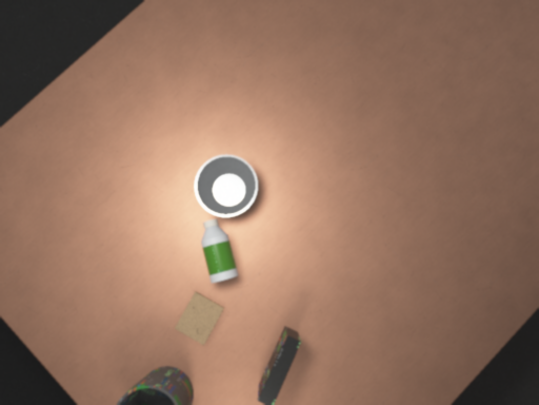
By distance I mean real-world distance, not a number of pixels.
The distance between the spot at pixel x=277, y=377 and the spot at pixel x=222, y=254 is 24.3 centimeters.
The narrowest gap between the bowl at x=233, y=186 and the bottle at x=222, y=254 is 1.1 centimeters.
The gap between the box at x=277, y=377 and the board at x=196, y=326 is 12.7 centimeters.
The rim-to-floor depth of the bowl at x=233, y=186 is 5.6 centimeters.
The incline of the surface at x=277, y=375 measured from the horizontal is 0°.
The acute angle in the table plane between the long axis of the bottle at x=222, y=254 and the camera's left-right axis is 75°.
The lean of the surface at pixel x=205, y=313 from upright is 90°.
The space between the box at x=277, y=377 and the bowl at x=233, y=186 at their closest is 24.0 centimeters.
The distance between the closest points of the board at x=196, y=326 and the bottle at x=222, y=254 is 3.6 centimeters.
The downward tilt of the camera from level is 83°.
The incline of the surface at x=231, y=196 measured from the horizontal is 0°.
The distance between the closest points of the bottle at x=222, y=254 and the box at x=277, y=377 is 13.8 centimeters.
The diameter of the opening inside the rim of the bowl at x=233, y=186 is 11.7 centimeters.
